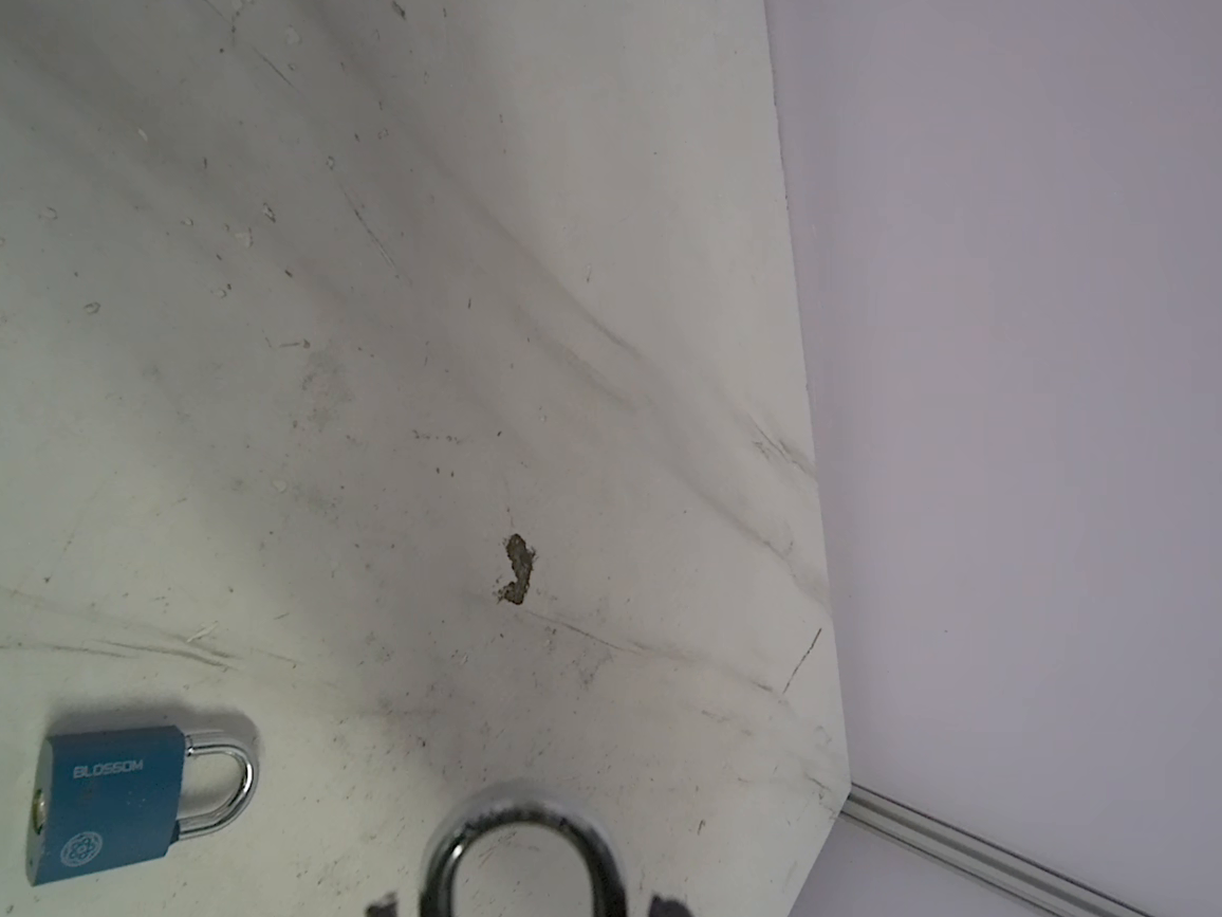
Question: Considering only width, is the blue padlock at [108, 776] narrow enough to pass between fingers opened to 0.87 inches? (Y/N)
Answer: N.

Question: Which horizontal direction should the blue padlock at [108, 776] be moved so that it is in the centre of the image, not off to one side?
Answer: Right.

